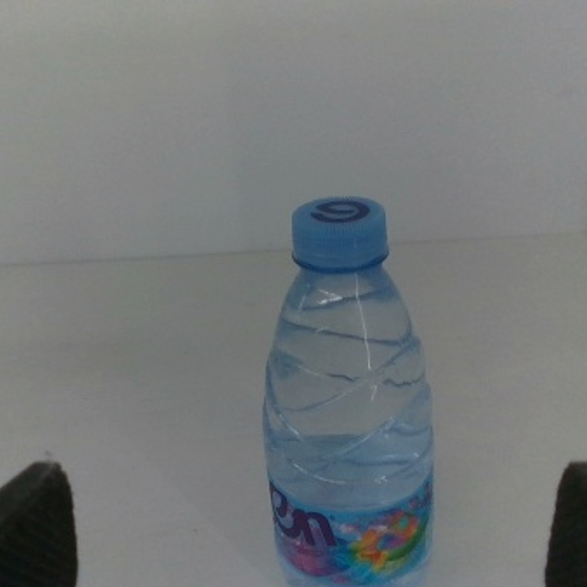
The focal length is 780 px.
Q: As seen in the frame, should the blue cap at (337, 223) be carried up or down to reach the bottle?
A: Down
Q: Does the blue cap at (337, 223) measure wider than 1.7 centimetres?
A: Yes
